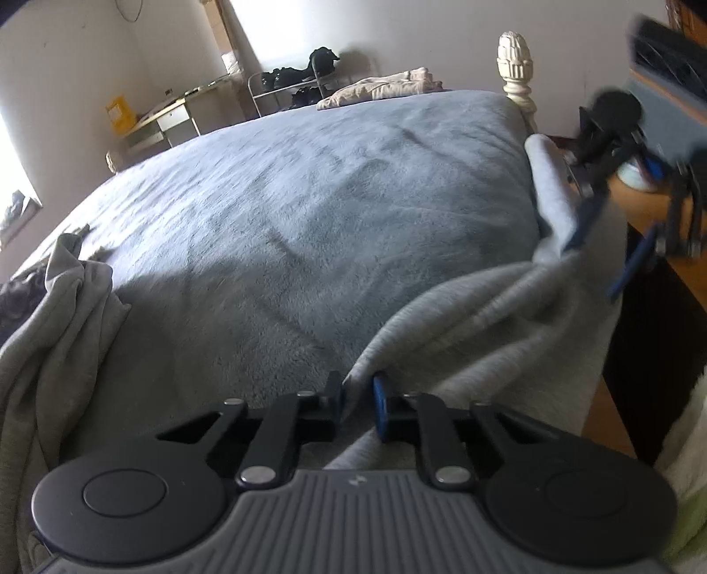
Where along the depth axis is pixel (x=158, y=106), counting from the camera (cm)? Roughly 156.9 centimetres from the viewpoint.
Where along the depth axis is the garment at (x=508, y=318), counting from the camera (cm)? Roughly 16.4 centimetres from the viewpoint.
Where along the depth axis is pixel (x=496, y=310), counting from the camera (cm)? Roughly 16.1 centimetres from the viewpoint.
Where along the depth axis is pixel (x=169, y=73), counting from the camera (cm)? Roughly 161.9 centimetres from the viewpoint.
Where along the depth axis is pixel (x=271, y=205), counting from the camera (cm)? Roughly 34.6 centimetres from the viewpoint.
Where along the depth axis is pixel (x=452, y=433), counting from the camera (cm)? Roughly 7.5 centimetres from the viewpoint.
